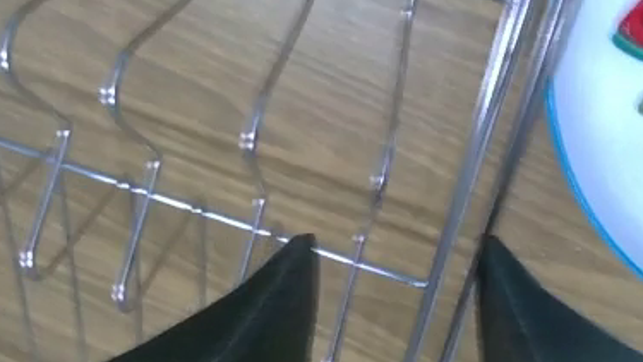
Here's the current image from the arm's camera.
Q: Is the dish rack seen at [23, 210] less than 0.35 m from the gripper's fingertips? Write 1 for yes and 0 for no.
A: 1
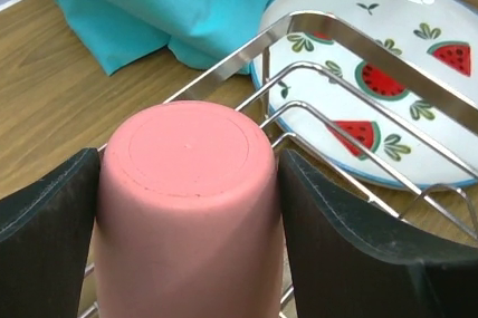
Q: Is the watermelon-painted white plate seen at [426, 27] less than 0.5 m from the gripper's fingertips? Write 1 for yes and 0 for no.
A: 1
